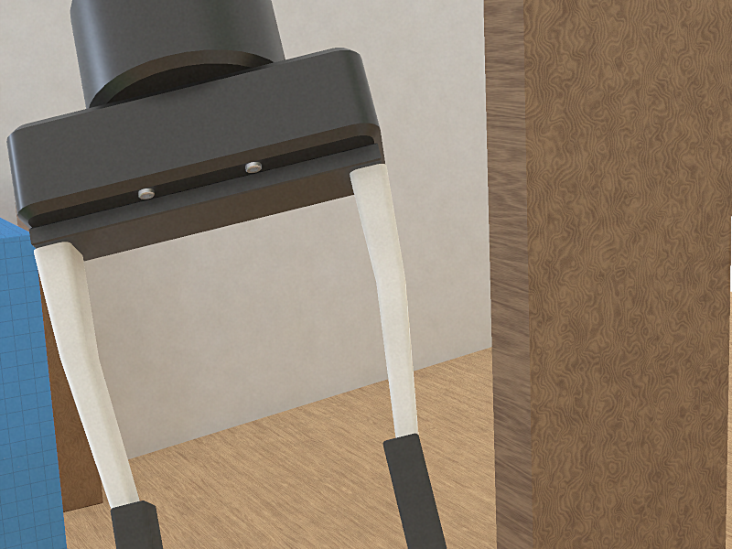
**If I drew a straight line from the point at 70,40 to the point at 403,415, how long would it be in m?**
3.15 m.

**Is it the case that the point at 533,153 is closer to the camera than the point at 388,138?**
Yes.

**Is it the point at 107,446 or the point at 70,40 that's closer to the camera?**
The point at 107,446.

